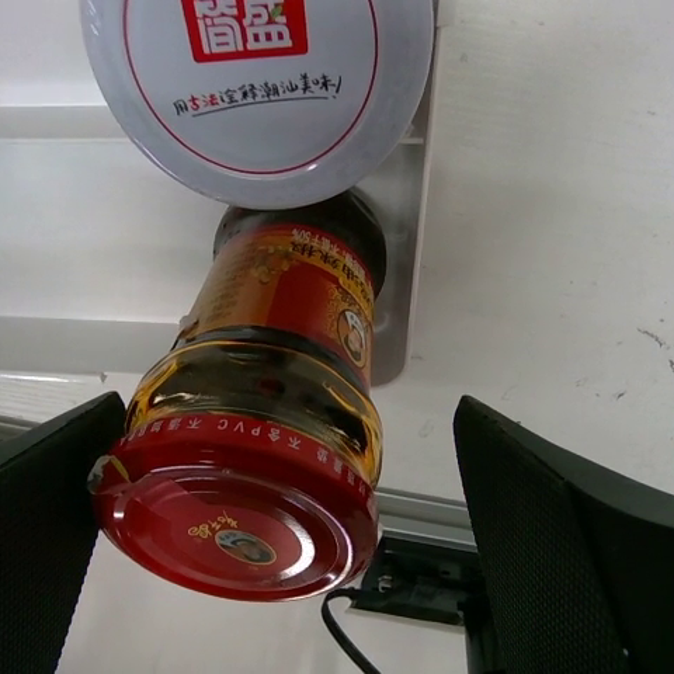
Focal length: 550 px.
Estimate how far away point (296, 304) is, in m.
0.14
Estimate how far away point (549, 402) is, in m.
0.27
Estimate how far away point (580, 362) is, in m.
0.26
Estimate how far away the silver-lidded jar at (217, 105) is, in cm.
10.3
